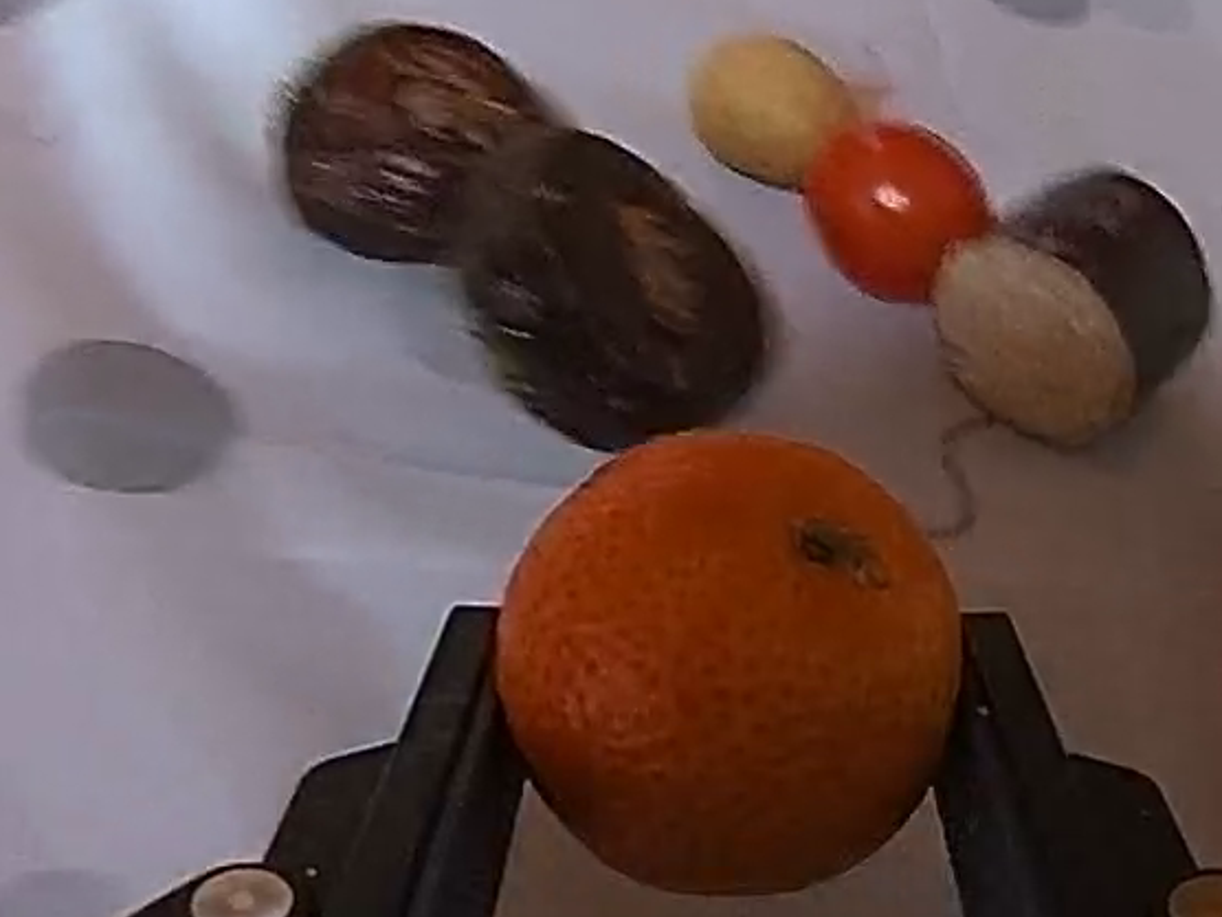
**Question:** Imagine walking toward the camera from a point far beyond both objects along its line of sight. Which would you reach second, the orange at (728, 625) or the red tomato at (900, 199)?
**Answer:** The orange

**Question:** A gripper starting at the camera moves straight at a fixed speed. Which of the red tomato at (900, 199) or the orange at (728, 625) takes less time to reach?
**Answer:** The orange

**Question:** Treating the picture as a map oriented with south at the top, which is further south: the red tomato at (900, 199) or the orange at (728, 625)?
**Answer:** The red tomato

